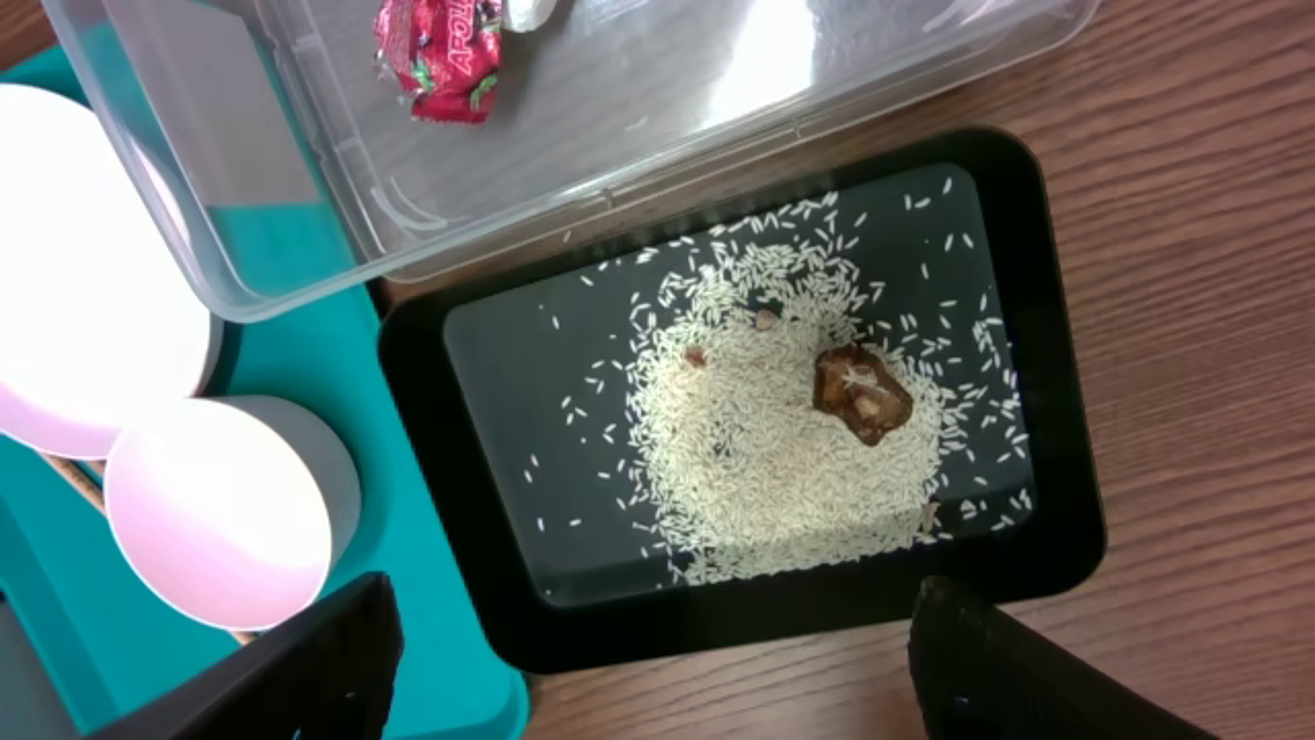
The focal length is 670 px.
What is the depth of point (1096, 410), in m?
0.285
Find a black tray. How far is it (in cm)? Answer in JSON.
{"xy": [481, 362], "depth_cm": 32.4}
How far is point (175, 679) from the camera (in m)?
0.411
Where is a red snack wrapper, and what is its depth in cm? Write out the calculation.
Pixel: (440, 33)
Edge pixels: (381, 61), (498, 61)
Span in pixels = 498 − 381 = 117 px
Actual span ≈ 4.4 cm
Distance = focal length × actual span ÷ span in pixels = 670 × 4.4 ÷ 117 = 25.2 cm
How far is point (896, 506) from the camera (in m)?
0.306
